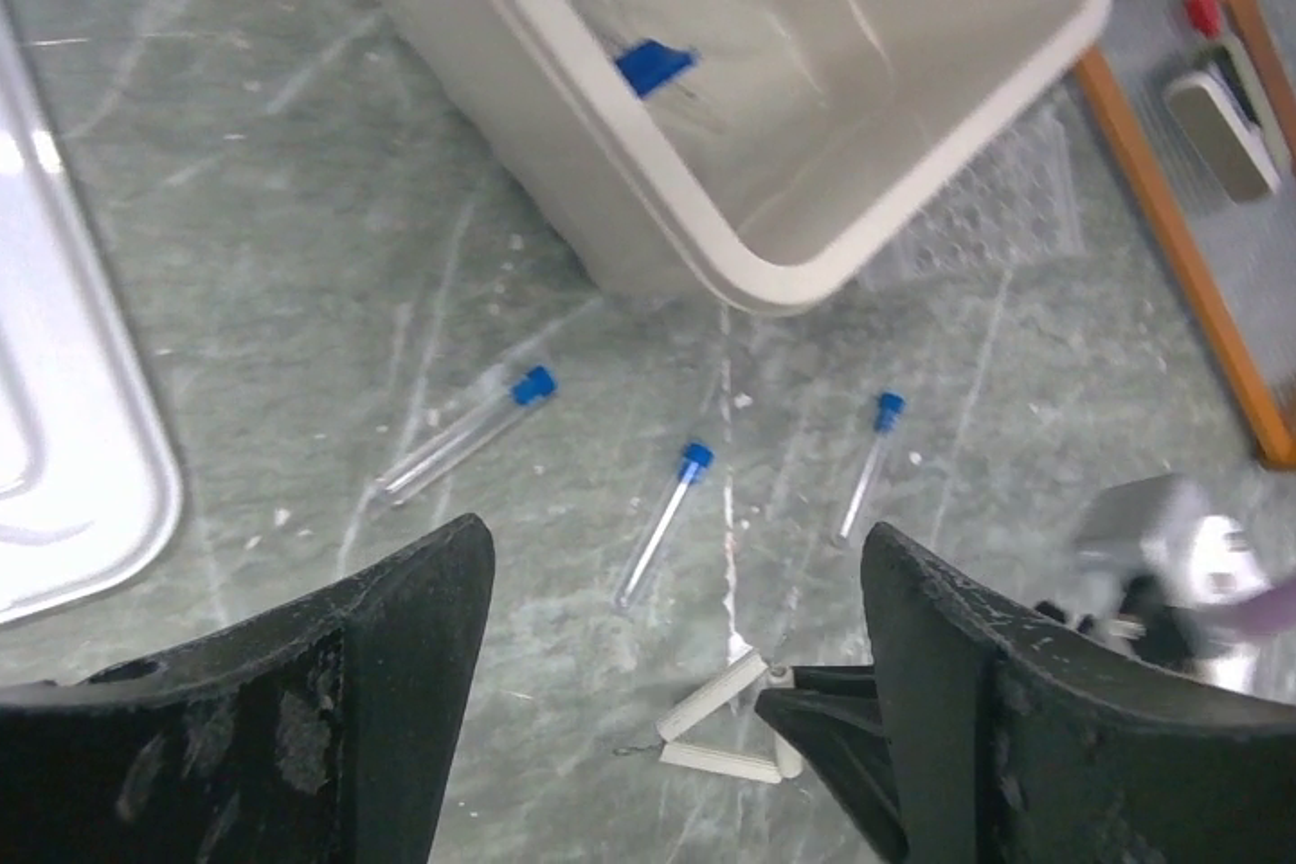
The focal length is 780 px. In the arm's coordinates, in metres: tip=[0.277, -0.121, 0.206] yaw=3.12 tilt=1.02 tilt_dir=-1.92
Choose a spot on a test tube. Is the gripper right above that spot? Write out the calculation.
Test tube: at (488, 422)
Going straight down, the gripper lands at: (474, 500)
Gap right in the image: about 0.005 m
Gap up in the image: about 0.033 m
Image right, in the arm's axes = (cos(yaw), sin(yaw)) = (cos(3.12), sin(3.12)) = (-1.000, 0.022)
Image up, in the arm's axes = (-sin(yaw), cos(yaw)) = (-0.022, -1.000)
Move = gap right * image right + gap up * image up = 0.005 * (-1.000, 0.022) + 0.033 * (-0.022, -1.000) = (-0.006, -0.033) m
Goal = tip + move = (0.277, -0.121) + (-0.006, -0.033) = (0.271, -0.154) m
Length of the move = sqrt((-0.006)^2 + (-0.033)^2) = 0.034 m
Lined up (within 0.02 m)? 0.034 >= 0.02, so no
